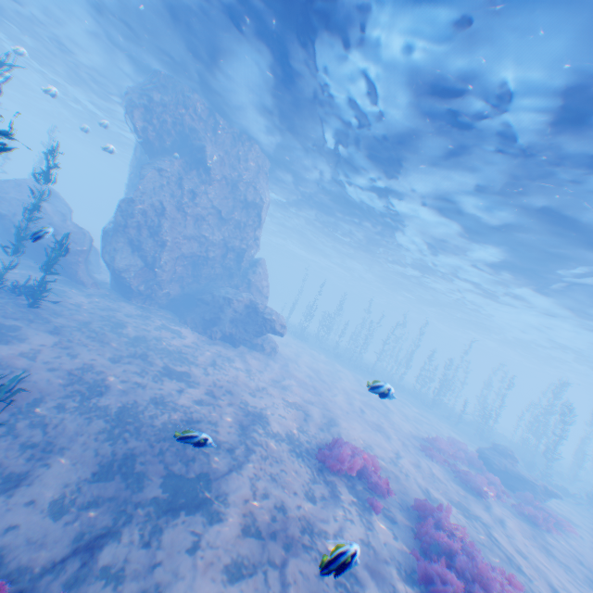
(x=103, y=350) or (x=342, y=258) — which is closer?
(x=103, y=350)

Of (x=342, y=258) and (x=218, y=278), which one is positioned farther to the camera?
(x=342, y=258)

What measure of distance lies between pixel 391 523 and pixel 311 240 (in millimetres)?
38420

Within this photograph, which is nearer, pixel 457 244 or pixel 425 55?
pixel 425 55

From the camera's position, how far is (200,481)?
6637mm

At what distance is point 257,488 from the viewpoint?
23.2ft

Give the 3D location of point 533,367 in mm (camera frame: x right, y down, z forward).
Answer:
(50676, 15173, 63469)

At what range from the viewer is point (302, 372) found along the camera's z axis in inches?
790

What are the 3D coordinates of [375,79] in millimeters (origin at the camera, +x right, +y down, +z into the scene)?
(2839, -7786, 10625)

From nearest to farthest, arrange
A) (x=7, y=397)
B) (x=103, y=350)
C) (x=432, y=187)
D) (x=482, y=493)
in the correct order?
(x=7, y=397) → (x=103, y=350) → (x=482, y=493) → (x=432, y=187)

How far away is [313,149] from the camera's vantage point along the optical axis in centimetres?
1759

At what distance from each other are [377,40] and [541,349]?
48.6 meters

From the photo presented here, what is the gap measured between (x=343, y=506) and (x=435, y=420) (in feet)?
70.3

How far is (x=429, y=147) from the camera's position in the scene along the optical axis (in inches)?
502

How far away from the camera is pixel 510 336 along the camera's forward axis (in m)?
43.7

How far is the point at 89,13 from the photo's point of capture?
49.1 ft

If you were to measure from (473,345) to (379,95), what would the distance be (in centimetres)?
7991

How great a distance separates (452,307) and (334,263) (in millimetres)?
20715

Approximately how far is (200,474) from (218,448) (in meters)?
1.07

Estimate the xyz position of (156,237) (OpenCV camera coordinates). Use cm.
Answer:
(-796, -334, 1681)

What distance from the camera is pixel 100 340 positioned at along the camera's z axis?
10.7 metres

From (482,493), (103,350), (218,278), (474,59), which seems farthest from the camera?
(218,278)

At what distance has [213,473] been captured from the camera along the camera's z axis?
275 inches
